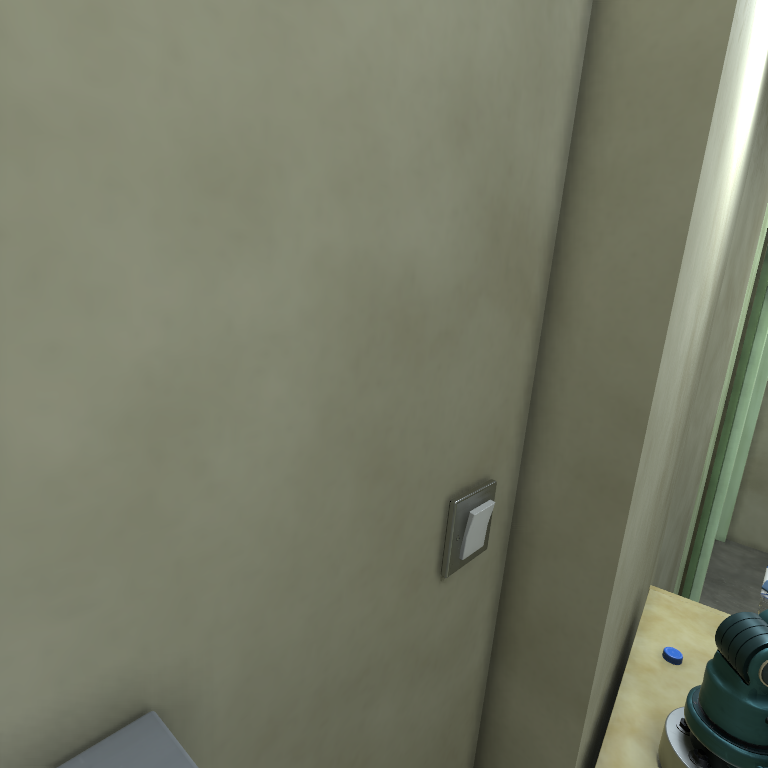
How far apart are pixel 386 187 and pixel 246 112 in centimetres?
11.4

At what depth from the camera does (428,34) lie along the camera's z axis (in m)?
0.346

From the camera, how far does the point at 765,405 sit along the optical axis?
3153 millimetres

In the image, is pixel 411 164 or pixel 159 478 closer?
pixel 159 478

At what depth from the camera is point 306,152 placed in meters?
0.290

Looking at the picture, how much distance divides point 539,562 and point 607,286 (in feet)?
1.114

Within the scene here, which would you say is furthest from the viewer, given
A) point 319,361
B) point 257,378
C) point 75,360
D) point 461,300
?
point 461,300

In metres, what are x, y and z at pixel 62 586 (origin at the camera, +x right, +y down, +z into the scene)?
(-0.151, 0.095, 0.238)

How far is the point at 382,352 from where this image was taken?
1.246 ft

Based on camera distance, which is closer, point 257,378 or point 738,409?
point 257,378

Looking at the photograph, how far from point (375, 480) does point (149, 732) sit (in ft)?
0.692

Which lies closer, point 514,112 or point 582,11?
point 514,112

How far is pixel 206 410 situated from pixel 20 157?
137mm

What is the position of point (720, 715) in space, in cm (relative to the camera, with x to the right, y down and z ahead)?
(42.5, 41.9, 63.9)

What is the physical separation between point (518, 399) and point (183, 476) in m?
0.407

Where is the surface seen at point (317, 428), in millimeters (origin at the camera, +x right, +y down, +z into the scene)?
(-45, 30, 344)

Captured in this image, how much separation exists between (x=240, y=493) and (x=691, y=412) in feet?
5.198

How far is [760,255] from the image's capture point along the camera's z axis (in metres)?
2.127

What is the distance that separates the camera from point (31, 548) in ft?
0.735

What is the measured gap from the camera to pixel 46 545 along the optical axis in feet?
0.750

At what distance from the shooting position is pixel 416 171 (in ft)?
1.201

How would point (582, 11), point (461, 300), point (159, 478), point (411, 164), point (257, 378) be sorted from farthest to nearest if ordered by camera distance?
1. point (582, 11)
2. point (461, 300)
3. point (411, 164)
4. point (257, 378)
5. point (159, 478)

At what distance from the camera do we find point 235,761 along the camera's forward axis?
0.352m
